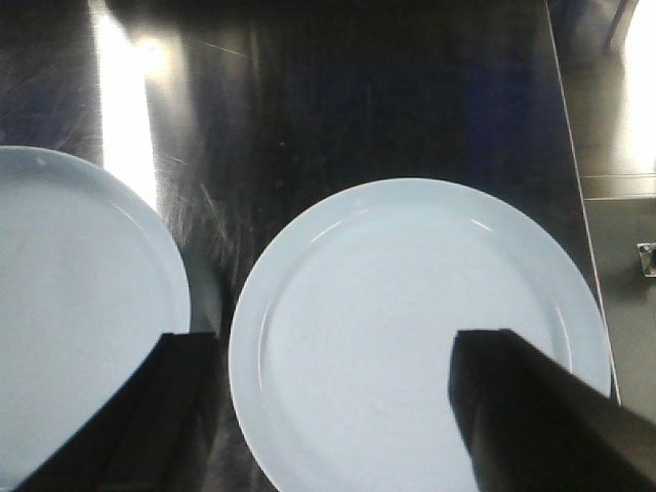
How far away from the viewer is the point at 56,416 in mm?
277

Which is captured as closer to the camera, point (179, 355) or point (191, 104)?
point (179, 355)

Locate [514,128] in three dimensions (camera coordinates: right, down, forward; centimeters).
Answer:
(11.8, -6.3, 32.0)

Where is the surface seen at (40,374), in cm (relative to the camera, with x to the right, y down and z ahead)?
(-16.0, 8.2, 28.7)

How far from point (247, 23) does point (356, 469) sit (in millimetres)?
319

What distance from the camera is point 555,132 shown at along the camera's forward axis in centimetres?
31.5

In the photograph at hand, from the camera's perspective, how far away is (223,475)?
0.833ft

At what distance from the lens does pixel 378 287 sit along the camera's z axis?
0.28 meters

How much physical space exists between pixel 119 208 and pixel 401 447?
0.22m

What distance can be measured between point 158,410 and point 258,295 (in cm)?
20.1

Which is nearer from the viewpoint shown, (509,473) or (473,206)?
(509,473)

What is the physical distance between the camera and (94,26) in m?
0.41

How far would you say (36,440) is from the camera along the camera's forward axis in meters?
0.27

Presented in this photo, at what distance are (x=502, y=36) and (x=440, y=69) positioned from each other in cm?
5.0

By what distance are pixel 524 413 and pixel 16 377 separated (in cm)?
29.5

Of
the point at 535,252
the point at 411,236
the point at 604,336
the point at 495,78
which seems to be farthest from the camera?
the point at 495,78

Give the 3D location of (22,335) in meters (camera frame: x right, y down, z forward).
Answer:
(-0.177, 0.062, 0.298)

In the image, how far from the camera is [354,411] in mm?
256

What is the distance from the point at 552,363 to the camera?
0.09m

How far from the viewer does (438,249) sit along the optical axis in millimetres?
287

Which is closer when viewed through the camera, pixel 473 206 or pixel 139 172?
pixel 473 206

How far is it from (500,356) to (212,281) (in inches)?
9.00

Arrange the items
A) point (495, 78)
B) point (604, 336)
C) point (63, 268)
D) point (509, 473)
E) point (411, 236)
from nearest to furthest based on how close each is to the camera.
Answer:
point (509, 473)
point (604, 336)
point (411, 236)
point (63, 268)
point (495, 78)
